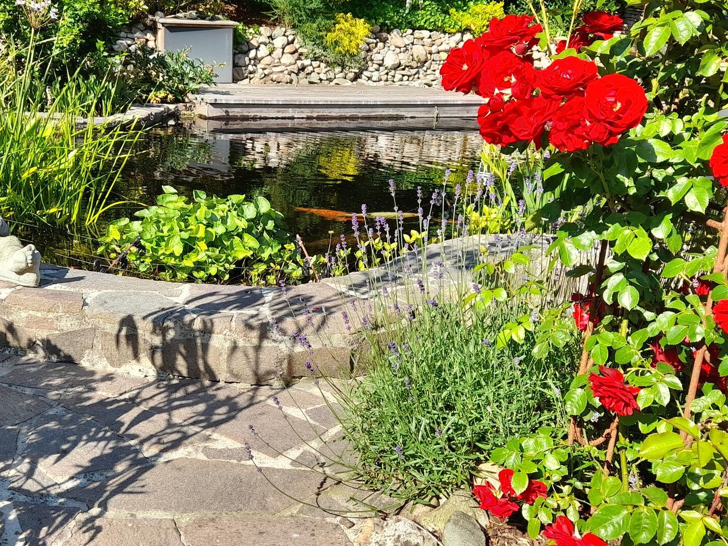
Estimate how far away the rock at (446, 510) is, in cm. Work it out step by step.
Edges: (409, 518), (480, 507)
Physical size ≈ 22.1 cm
Size in pixels = √((480 − 409)² + (518 − 507)²) = 72 px
Focal length ≈ 760 px
Depth = focal length × physical size ÷ size in pixels = 760 × 22.1 ÷ 72 = 233.3 cm
